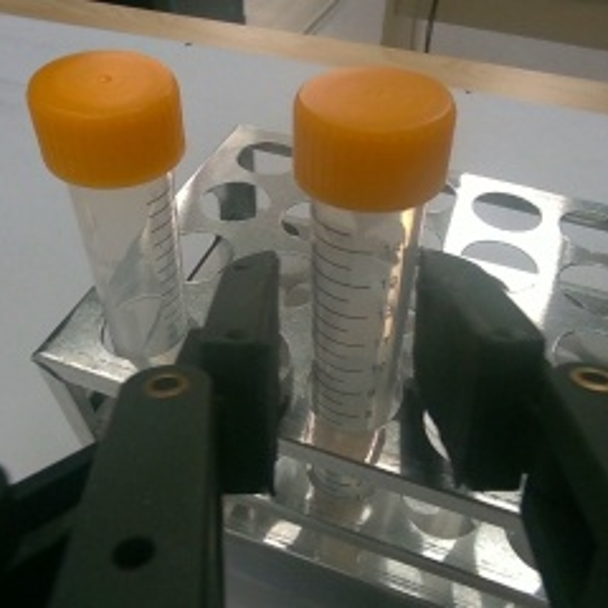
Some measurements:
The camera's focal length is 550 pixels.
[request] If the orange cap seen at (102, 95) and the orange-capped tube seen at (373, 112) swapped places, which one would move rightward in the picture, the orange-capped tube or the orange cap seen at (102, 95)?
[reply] The orange cap.
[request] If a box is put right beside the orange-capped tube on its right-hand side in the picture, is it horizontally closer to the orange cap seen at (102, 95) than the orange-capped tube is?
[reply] No.
